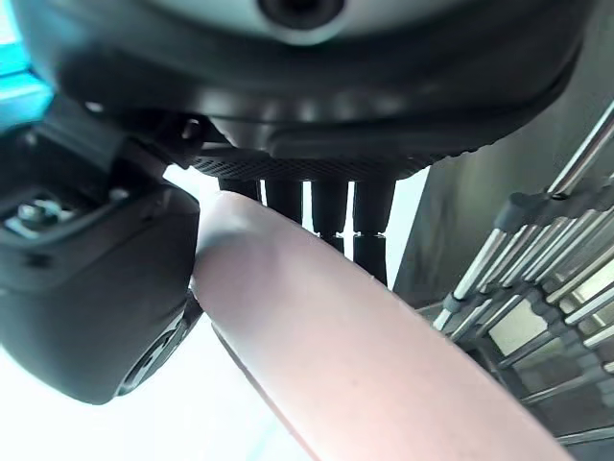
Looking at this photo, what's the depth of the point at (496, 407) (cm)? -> 5.2cm from the camera.
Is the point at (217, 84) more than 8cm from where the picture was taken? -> No.
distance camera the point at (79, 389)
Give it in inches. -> I'd say 2.5in.
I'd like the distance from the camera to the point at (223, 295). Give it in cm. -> Looks like 7.4cm.
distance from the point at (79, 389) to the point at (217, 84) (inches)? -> Close to 2.7in.
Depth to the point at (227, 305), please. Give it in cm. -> I'd say 7.3cm.
